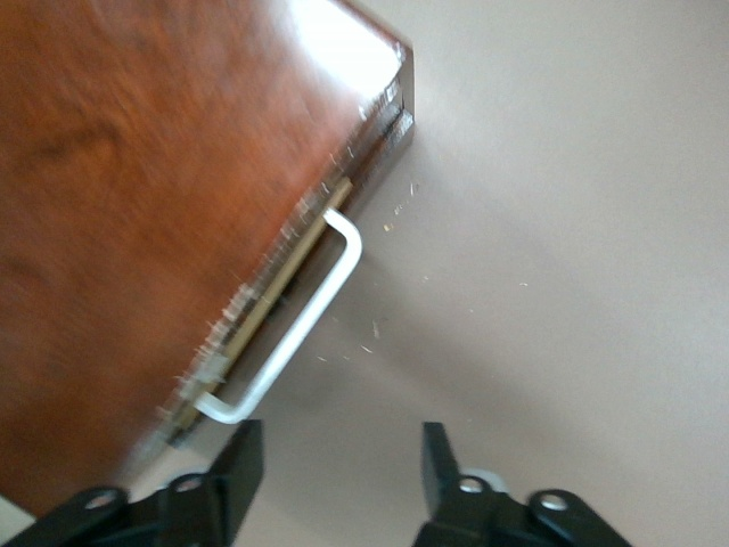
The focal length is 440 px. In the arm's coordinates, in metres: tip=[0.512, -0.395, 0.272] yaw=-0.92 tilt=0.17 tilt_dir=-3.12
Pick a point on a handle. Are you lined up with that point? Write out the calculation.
Handle: pixel (299, 331)
Going straight down, the gripper lands at: (385, 278)
Offset right in the image ≈ -0.045 m
Offset up in the image ≈ 0.002 m
Image right, in the arm's axes = (cos(yaw), sin(yaw)) = (cos(-0.92), sin(-0.92)) = (0.606, -0.796)
Image up, in the arm's axes = (-sin(yaw), cos(yaw)) = (0.796, 0.606)
Move = offset right · image right + offset up · image up = -0.045 · (0.606, -0.796) + 0.002 · (0.796, 0.606) = (-0.026, 0.037) m
New position = tip + move = (0.512, -0.395) + (-0.026, 0.037) = (0.486, -0.358) m
Distance to move = √((-0.026)² + 0.037²) = 0.045 m
Lined up (within 0.02 m)? 0.045 ≥ 0.02, so no
